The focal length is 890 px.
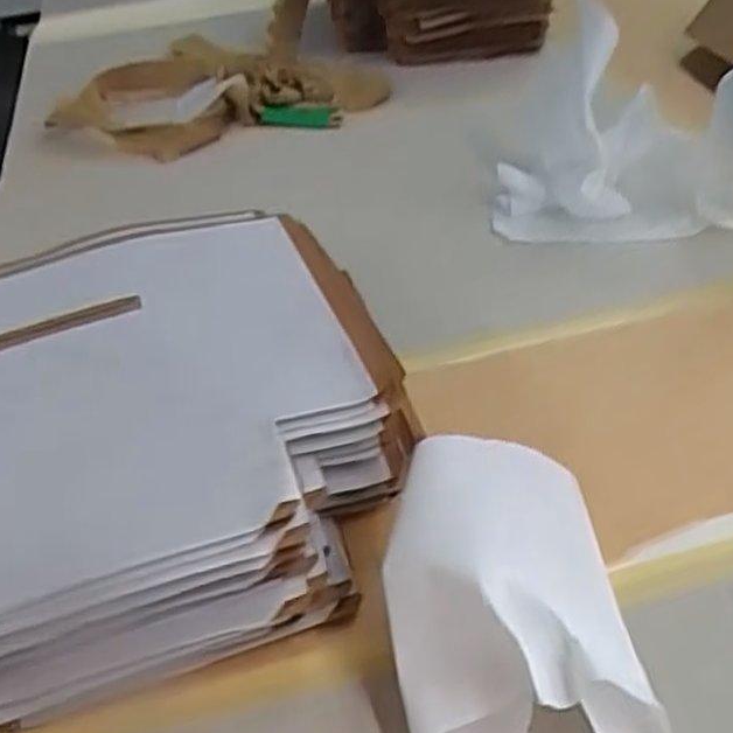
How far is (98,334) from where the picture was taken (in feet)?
1.460

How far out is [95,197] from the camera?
0.824 metres

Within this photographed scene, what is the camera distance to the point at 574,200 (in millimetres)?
587

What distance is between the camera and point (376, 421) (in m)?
0.374

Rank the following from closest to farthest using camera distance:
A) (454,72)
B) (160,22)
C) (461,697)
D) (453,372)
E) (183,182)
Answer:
(461,697) → (453,372) → (183,182) → (454,72) → (160,22)

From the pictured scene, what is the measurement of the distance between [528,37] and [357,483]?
618 mm

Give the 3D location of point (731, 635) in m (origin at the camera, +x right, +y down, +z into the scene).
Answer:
(0.139, 0.102, 0.339)

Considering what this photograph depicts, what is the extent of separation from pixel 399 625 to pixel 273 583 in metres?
0.053

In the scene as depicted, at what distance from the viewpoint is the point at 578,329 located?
0.490m

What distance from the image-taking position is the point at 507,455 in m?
0.354

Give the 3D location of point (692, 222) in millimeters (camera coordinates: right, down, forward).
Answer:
(218, -96, 580)

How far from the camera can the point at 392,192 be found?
0.862m

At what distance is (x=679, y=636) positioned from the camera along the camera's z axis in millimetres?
341

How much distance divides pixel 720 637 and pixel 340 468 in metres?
0.163

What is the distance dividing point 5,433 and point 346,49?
61.1 centimetres

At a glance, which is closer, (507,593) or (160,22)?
(507,593)

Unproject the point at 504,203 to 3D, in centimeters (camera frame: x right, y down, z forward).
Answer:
(9.5, -11.2, 60.2)

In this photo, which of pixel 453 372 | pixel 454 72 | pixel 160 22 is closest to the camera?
pixel 453 372

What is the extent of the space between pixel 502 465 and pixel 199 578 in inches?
4.80

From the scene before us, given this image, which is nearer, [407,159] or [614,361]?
[614,361]

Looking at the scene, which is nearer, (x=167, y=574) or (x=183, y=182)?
(x=167, y=574)

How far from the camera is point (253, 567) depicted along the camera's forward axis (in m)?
0.324

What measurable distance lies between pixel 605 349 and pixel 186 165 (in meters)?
0.418
